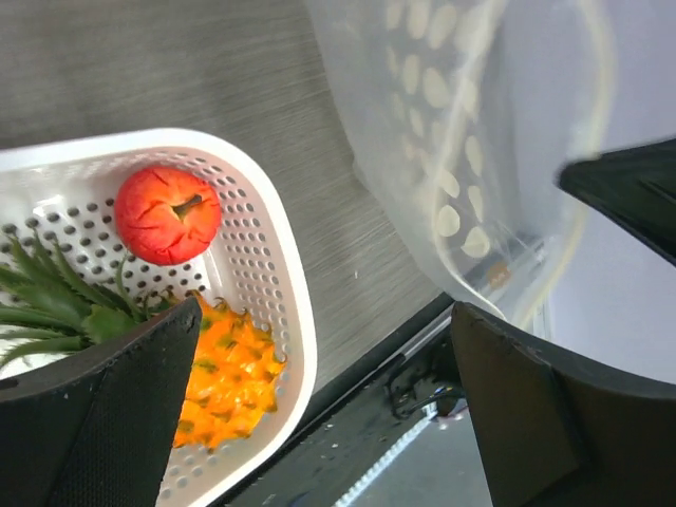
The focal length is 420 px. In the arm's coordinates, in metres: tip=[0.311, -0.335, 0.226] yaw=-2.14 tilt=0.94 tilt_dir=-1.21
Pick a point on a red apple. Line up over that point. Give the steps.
Red apple: pixel (167, 210)
Where the gripper would land: (182, 254)
Error right in the picture ≈ -0.006 m
Error up in the picture ≈ 0.027 m
Picture right, in the arm's axes = (cos(yaw), sin(yaw)) = (cos(-2.14), sin(-2.14)) = (-0.539, -0.842)
Picture up, in the arm's axes = (-sin(yaw), cos(yaw)) = (0.842, -0.539)
Move = error right × picture right + error up × picture up = -0.006 × (-0.539, -0.842) + 0.027 × (0.842, -0.539) = (0.026, -0.010) m
New position = tip + move = (0.311, -0.335) + (0.026, -0.010) = (0.337, -0.345) m
Length of the move = √(0.026² + (-0.010)²) = 0.028 m
Lined up before the move (within 0.02 m)? 0.028 ≥ 0.02, so no
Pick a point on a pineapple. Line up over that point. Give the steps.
Pineapple: pixel (64, 314)
Where the gripper would land: (182, 254)
Error right in the picture ≈ -0.065 m
Error up in the picture ≈ -0.026 m
Picture right, in the arm's axes = (cos(yaw), sin(yaw)) = (cos(-2.14), sin(-2.14)) = (-0.539, -0.842)
Picture up, in the arm's axes = (-sin(yaw), cos(yaw)) = (0.842, -0.539)
Move = error right × picture right + error up × picture up = -0.065 × (-0.539, -0.842) + (-0.026) × (0.842, -0.539) = (0.013, 0.069) m
New position = tip + move = (0.311, -0.335) + (0.013, 0.069) = (0.324, -0.266) m
Length of the move = √(0.013² + 0.069²) = 0.070 m
Lined up before the move (within 0.02 m)? 0.070 ≥ 0.02, so no
